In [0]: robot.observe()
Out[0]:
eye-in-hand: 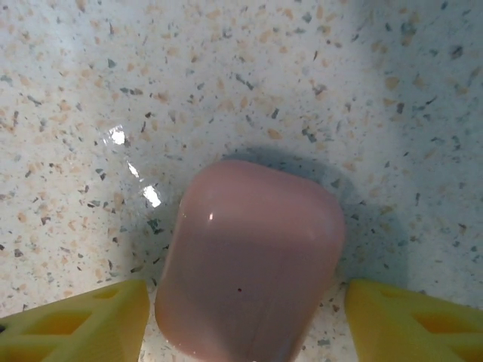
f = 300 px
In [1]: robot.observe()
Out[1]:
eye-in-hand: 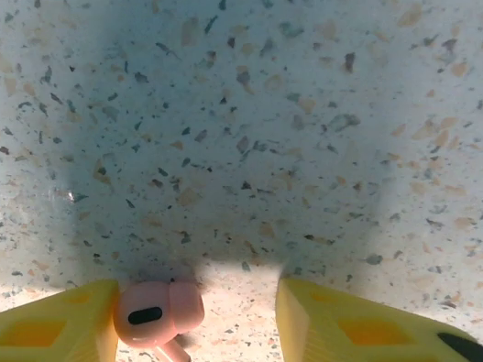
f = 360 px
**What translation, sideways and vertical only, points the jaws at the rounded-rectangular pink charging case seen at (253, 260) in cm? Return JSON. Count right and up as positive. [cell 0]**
{"right_cm": 0, "up_cm": 2}

